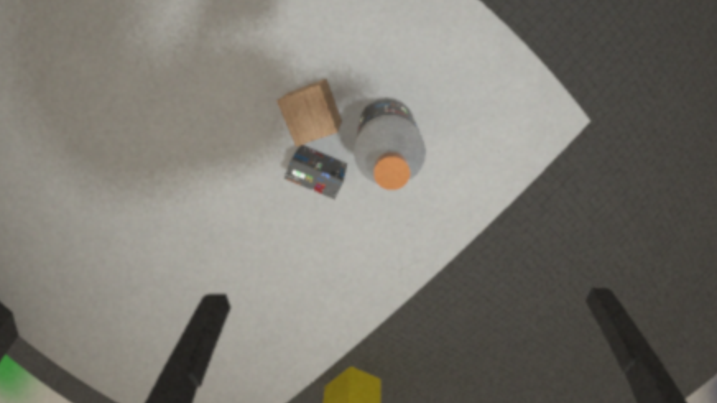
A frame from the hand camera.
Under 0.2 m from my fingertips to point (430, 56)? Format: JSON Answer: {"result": false}
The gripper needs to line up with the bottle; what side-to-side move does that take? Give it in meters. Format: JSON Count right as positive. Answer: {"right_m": -0.001}
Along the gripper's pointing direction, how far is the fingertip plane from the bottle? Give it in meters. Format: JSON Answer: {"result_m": 0.226}
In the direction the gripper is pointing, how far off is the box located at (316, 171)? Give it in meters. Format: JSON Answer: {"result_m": 0.309}
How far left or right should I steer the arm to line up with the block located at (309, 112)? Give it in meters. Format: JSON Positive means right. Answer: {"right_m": -0.083}
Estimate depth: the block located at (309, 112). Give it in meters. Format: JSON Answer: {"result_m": 0.358}
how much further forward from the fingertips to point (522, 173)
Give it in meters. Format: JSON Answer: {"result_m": 0.368}
